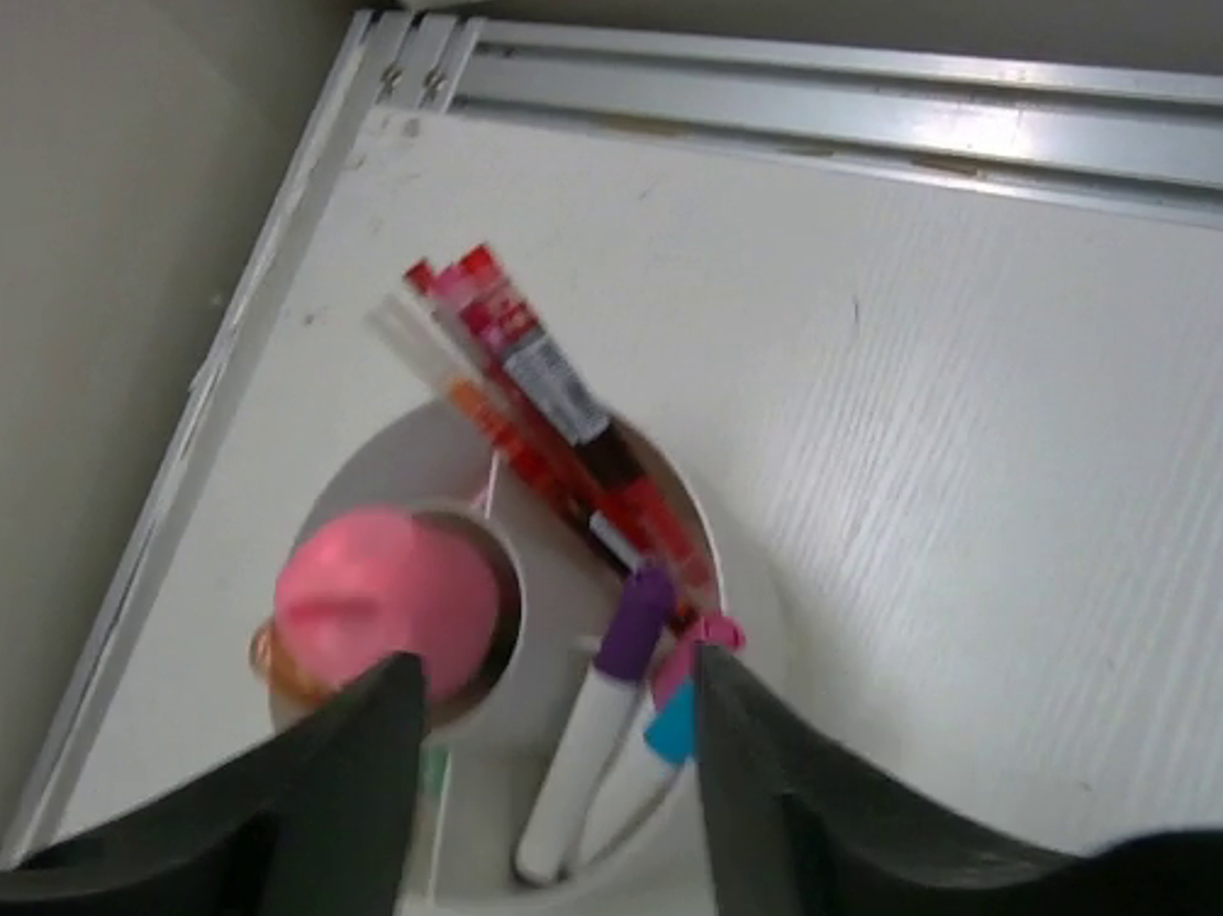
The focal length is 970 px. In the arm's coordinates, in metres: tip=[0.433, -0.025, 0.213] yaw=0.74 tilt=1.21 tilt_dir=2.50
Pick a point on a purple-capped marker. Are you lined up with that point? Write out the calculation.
Purple-capped marker: at (612, 685)
Going straight down, the gripper lands at: (836, 752)
Gap right in the image ≈ -0.029 m
Gap up in the image ≈ 0.010 m
Image right, in the arm's axes = (cos(yaw), sin(yaw)) = (cos(0.74), sin(0.74)) = (0.738, 0.674)
Image up, in the arm's axes = (-sin(yaw), cos(yaw)) = (-0.674, 0.738)
Move = gap right × image right + gap up × image up = -0.029 × (0.738, 0.674) + 0.010 × (-0.674, 0.738) = (-0.028, -0.012) m
Target = tip + move = (0.433, -0.025) + (-0.028, -0.012) = (0.405, -0.037) m
Distance to move = √((-0.028)² + (-0.012)²) = 0.030 m
Lined up (within 0.02 m)? 0.030 ≥ 0.02, so no
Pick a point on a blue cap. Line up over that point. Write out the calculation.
Blue cap: at (671, 734)
Going straight down, the gripper lands at: (836, 752)
Gap right in the image ≈ -0.015 m
Gap up in the image ≈ -0.002 m
Image right, in the arm's axes = (cos(yaw), sin(yaw)) = (cos(0.74), sin(0.74)) = (0.738, 0.674)
Image up, in the arm's axes = (-sin(yaw), cos(yaw)) = (-0.674, 0.738)
Move = gap right × image right + gap up × image up = -0.015 × (0.738, 0.674) + (-0.002) × (-0.674, 0.738) = (-0.010, -0.012) m
Target = tip + move = (0.433, -0.025) + (-0.010, -0.012) = (0.423, -0.037) m
Distance to move = √((-0.010)² + (-0.012)²) = 0.016 m
Lined up already (within 0.02 m)? 0.016 < 0.02, so yes
